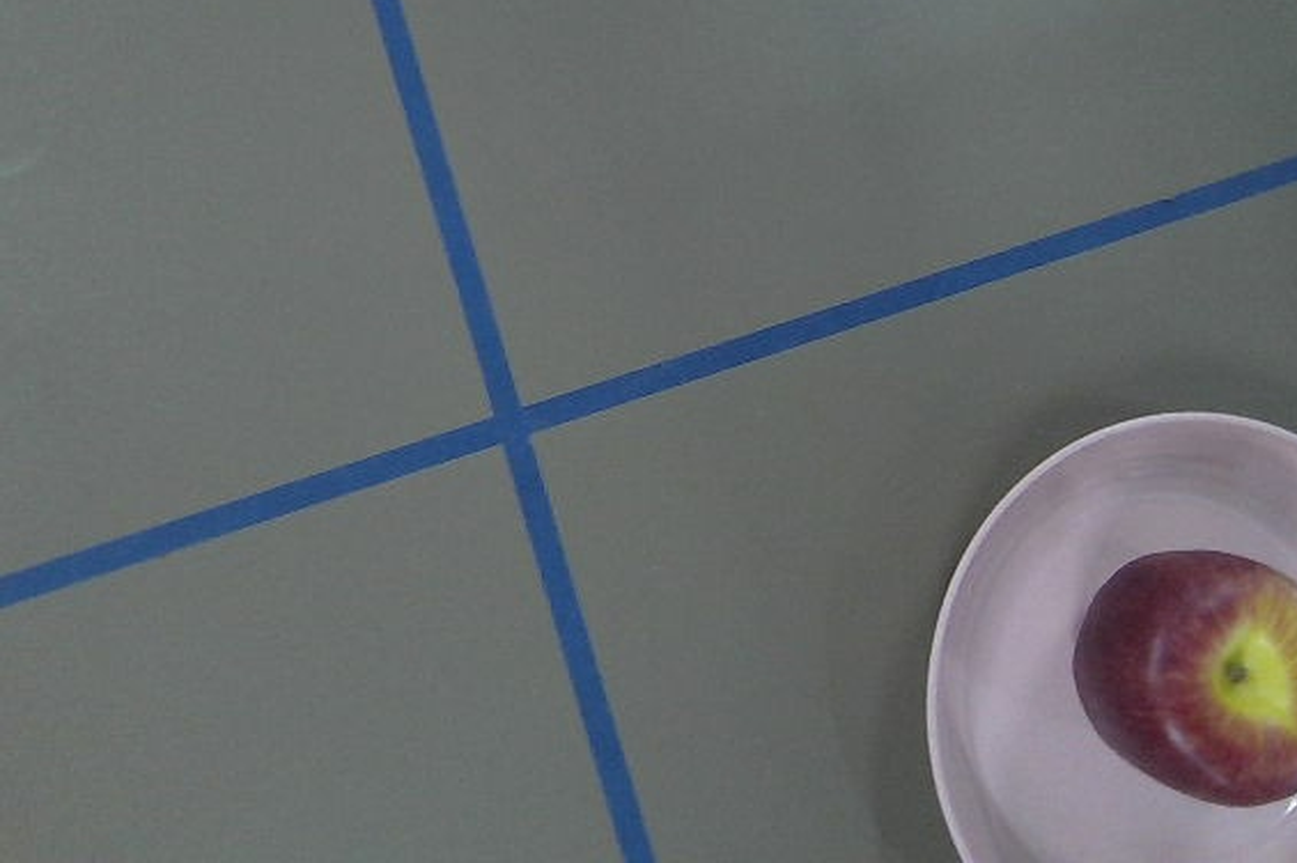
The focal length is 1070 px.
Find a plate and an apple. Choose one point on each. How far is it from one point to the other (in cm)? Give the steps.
Plate: at (1034, 788), depth: about 37.4 cm
Apple: at (1206, 662), depth: about 32.9 cm
Offset in the image plane: about 7.2 cm
Depth offset = 37.4 - 32.9 = 4.5 cm
Straight-line distance = sqrt(offset in the image plane^2 + depth offset^2) = sqrt(7.2^2 + 4.5^2) = 8.5 cm
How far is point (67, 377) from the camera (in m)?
0.37
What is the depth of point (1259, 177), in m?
0.43
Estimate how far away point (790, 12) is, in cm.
41.9
